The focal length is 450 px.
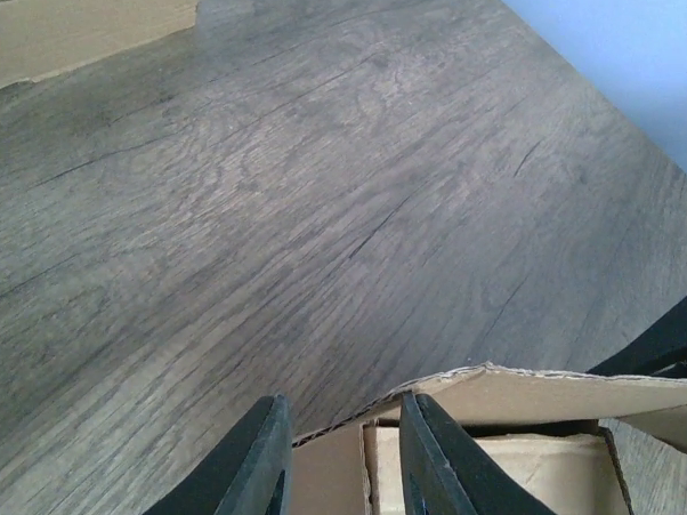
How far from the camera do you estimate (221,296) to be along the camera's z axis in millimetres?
245

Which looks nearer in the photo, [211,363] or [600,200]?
[211,363]

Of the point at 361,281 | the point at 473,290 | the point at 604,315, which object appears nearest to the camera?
the point at 361,281

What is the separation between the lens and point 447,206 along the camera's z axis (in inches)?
13.53

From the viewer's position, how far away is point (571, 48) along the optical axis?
1.830 feet

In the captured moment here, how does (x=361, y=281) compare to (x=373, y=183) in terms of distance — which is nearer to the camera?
(x=361, y=281)

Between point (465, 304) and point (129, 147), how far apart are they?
0.24 meters

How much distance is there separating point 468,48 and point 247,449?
1.567ft

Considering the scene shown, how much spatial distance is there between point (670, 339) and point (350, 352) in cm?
15.3

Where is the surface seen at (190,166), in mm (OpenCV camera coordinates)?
(-94, -56, 273)

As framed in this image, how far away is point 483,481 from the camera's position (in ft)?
0.19

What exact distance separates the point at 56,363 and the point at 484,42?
0.48 m

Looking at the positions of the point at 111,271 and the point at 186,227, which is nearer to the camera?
the point at 111,271

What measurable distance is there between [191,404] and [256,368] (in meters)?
0.04

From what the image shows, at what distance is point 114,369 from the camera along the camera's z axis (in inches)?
8.28

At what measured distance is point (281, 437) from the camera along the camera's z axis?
0.287 feet

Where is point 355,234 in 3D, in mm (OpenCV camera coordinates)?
(8, -15, 298)

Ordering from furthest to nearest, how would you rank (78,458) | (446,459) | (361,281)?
(361,281) → (78,458) → (446,459)

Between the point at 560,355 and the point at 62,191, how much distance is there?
0.34m

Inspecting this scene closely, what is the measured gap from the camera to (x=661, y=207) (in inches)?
18.26

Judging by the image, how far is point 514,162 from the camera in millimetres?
399

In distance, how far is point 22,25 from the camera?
229 millimetres

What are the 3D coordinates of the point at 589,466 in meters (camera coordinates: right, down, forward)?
(0.091, 0.077, 0.163)
